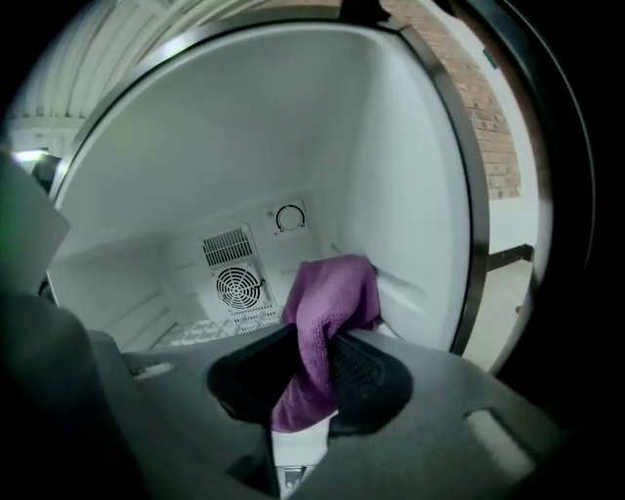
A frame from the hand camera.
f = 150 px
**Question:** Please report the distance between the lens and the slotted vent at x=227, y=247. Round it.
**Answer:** 9 inches or so.

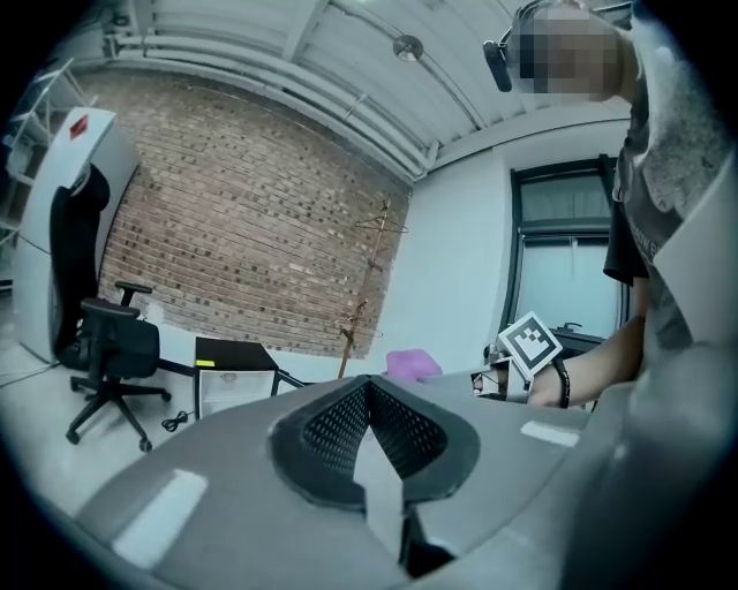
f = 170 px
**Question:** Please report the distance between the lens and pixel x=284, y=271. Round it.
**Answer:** 52 inches or so.

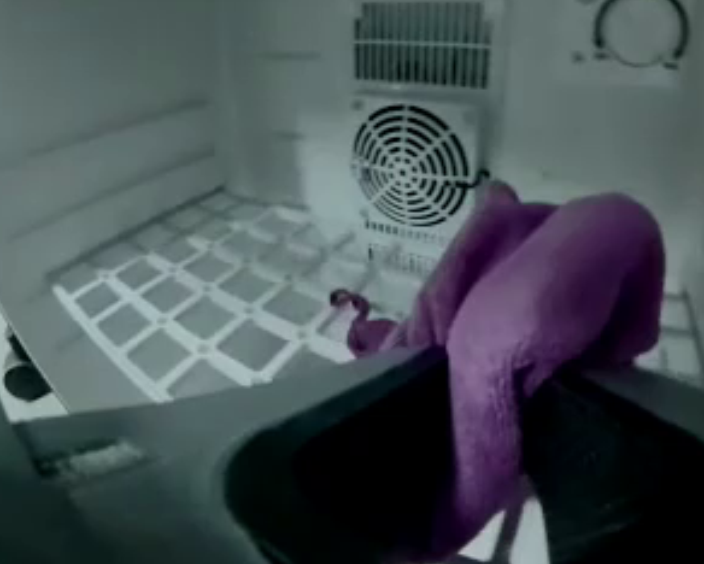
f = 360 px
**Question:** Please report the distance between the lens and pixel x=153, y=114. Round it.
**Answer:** 11 inches or so.

